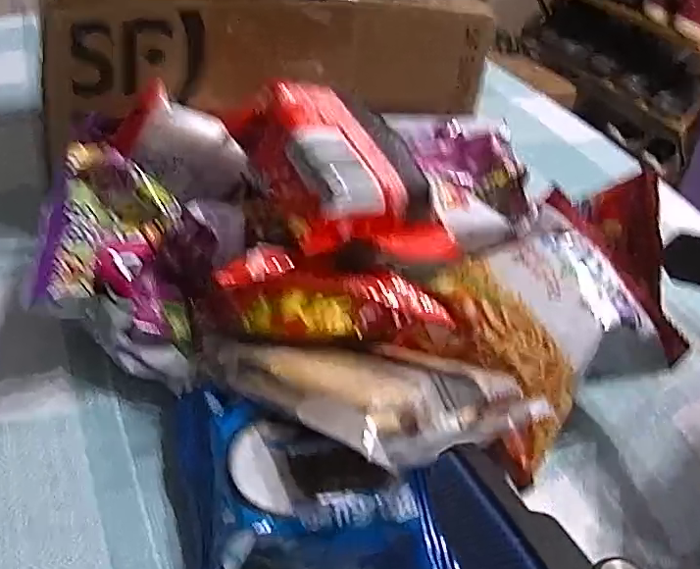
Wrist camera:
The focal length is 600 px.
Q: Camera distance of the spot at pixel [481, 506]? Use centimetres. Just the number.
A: 9.8
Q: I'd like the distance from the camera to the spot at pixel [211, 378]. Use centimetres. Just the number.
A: 21.0
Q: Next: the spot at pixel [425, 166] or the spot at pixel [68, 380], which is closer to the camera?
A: spot at pixel [68, 380]
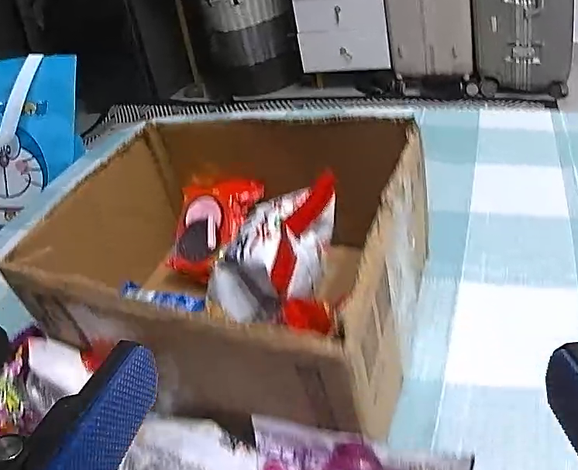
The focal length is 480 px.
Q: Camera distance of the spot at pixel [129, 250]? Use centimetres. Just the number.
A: 33.2
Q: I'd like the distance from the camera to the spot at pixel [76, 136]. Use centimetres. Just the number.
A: 64.4
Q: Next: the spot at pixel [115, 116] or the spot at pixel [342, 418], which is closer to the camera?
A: spot at pixel [342, 418]
